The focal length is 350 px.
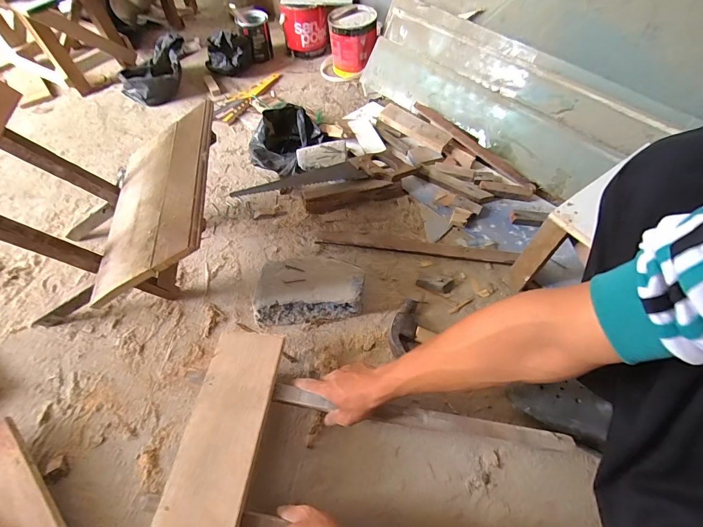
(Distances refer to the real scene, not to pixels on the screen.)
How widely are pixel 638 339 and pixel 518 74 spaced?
0.870 meters

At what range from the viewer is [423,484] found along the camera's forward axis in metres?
0.543

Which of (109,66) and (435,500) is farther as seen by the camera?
(109,66)

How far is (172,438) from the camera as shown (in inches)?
22.65

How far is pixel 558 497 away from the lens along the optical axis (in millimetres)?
530

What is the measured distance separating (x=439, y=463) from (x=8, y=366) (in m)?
0.783

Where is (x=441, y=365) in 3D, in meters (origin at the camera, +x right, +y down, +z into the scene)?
(0.097, 0.109, 0.371)

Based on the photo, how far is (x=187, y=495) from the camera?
1.529ft

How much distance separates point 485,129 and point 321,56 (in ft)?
2.088

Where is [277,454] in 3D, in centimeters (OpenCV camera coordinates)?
(-11.9, 30.9, 56.0)

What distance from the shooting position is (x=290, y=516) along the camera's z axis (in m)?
0.463

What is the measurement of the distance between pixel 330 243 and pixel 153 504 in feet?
1.762

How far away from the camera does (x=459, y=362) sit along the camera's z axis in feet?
1.160

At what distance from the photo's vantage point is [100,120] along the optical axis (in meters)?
1.017

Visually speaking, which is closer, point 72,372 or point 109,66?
point 72,372

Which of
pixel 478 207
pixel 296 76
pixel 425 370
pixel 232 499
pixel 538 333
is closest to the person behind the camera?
pixel 538 333

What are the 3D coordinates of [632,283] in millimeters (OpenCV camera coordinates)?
(196, 14, 242)

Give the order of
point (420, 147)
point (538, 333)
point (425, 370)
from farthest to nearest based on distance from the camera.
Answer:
point (420, 147) → point (425, 370) → point (538, 333)

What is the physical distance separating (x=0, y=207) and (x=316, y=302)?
0.840 metres

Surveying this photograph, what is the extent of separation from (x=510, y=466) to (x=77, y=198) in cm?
108.4

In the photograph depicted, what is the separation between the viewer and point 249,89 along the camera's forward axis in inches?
43.08

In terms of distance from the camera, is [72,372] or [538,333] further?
[72,372]

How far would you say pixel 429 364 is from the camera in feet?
1.270
